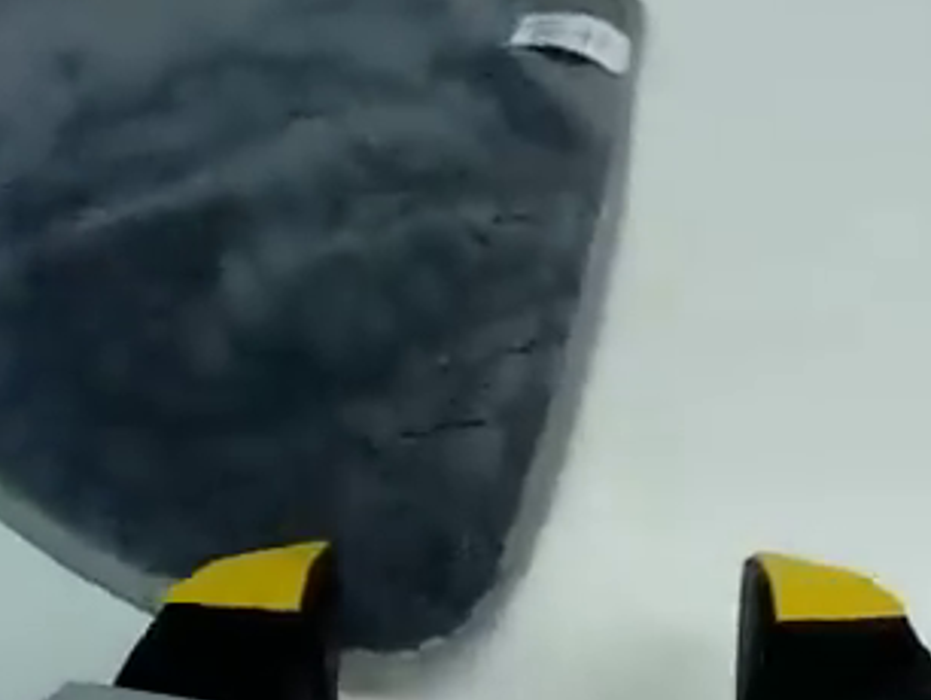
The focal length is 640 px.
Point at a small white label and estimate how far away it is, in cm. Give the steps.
Position in the image: (582, 38)
Opposite edges: (520, 23), (632, 53)
Size in the image = √((632 − 520)² + (53 − 23)²) = 116 px
Physical size ≈ 5.3 cm
Depth = focal length × physical size ÷ size in the image = 640 × 5.3 ÷ 116 = 29.2 cm
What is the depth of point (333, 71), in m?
0.24
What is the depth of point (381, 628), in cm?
12.0
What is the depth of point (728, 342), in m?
0.18
